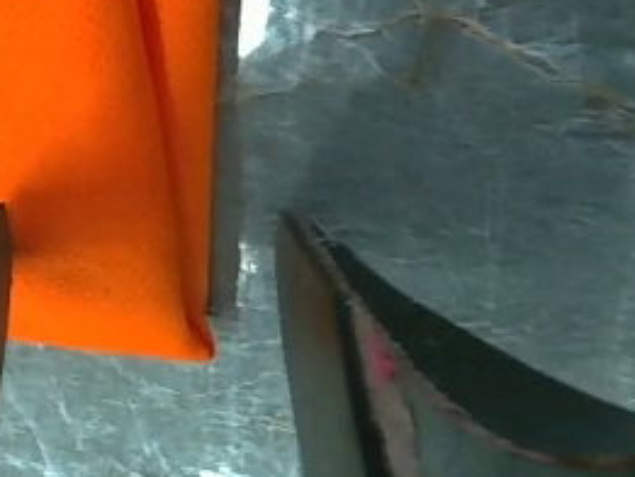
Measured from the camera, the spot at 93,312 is 15.5 cm away.
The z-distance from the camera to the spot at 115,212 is 14.7 cm.
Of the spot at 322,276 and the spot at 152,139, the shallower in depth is the spot at 322,276.
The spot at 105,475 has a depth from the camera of 18.7 cm.
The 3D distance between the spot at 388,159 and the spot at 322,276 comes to 3.4 cm.
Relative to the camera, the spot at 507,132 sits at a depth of 14.1 cm.
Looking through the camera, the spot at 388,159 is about 14.7 cm away.
